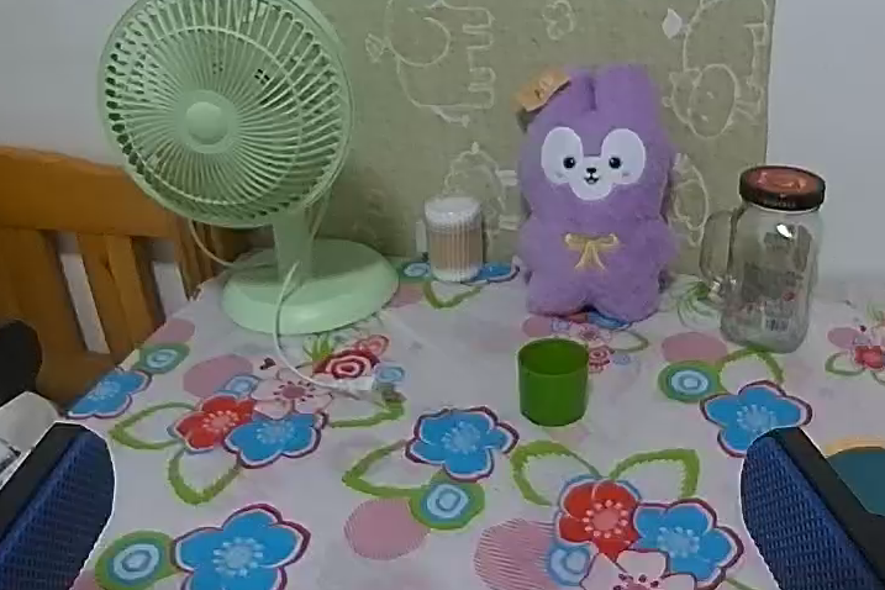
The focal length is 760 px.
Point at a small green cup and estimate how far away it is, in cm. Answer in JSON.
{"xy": [557, 362], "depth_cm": 55.3}
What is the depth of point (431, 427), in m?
0.540
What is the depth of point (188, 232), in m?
0.836
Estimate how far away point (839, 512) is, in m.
0.085
